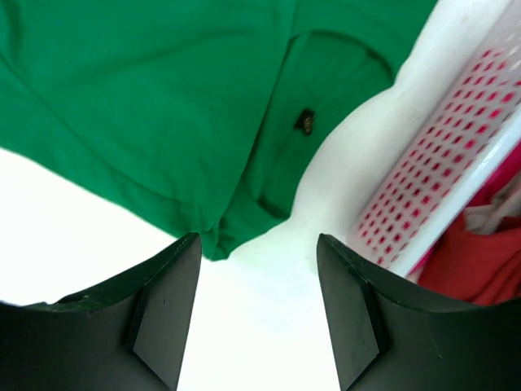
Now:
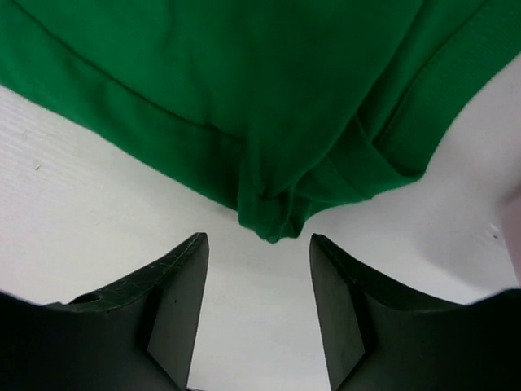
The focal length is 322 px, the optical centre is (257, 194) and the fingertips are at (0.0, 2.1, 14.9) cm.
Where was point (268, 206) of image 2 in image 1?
[205, 237]
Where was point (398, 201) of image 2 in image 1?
[283, 236]
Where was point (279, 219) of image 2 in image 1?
[210, 245]
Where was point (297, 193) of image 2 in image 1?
[223, 232]
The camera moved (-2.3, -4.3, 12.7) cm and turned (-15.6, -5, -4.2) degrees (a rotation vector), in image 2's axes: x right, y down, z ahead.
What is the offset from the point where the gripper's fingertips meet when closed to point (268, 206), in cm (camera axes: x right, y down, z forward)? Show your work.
Match in image 1: (205, 237)
Lens distortion: small
Corrected for the turn = (205, 237) rotated by (15.6, 5, 4.2) degrees = (234, 146)
Disparity in y = 146 - 206 = -60 px
Pixels from centre = 146 - 194 = -48 px
Depth = (focal length * move down - pixels from centre * move ahead) / disparity = (322 * (-4.3) - (-48) * 12.7) / (-60) = (-1384.6 - (-609.6)) / (-60) = -775 / (-60) = 12.9 cm
Right of the camera = (x - centre x) * depth / focal length = (268 - 257) * 12.9 / 322 = 0.4 cm
Down from the camera = (y - centre y) * depth / focal length = (206 - 194) * 12.9 / 322 = 0.5 cm
Offset = (right, down, depth) - fingertips = (0.4, 0.5, 12.9) - (0.0, 2.1, 14.9) = (0.4, -1.6, -2.0) cm
Between the fingers? no
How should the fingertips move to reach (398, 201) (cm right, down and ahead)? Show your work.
Match in image 1: (283, 236)
Lens distortion: small
Corrected for the turn = (283, 236) rotated by (15.6, 5, 4.2) degrees = (312, 151)
Disparity in x = 312 - 398 = -86 px
Pixels from centre = 312 - 257 = 55 px
Depth = (focal length * move right - pixels from centre * move ahead) / disparity = (322 * (-2.3) - 55 * 12.7) / (-86) = (-740.6 - 698.5) / (-86) = -1439.1 / (-86) = 16.7 cm
Right of the camera = (x - centre x) * depth / focal length = (398 - 257) * 16.7 / 322 = 7.3 cm
Down from the camera = (y - centre y) * depth / focal length = (201 - 194) * 16.7 / 322 = 0.4 cm
Offset = (right, down, depth) - fingertips = (7.3, 0.4, 16.7) - (0.0, 2.1, 14.9) = (7.3, -1.7, 1.8) cm
Between the fingers? no
